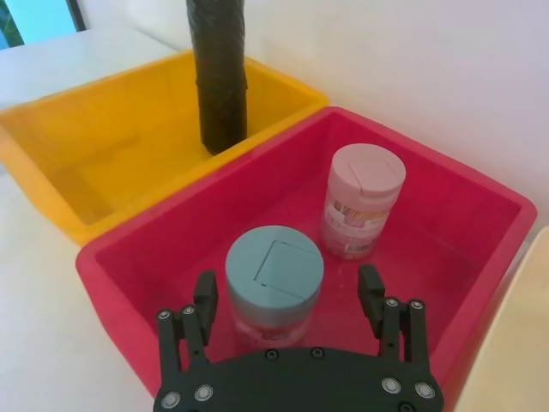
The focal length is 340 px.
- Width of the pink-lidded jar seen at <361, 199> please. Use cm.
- 4.5 cm
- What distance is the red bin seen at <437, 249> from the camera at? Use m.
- 0.272 m
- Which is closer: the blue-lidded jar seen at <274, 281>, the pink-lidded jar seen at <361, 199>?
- the blue-lidded jar
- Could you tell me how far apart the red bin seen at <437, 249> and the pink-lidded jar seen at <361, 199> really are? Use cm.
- 10.5 cm
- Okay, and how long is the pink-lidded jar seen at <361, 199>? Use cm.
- 8.5 cm
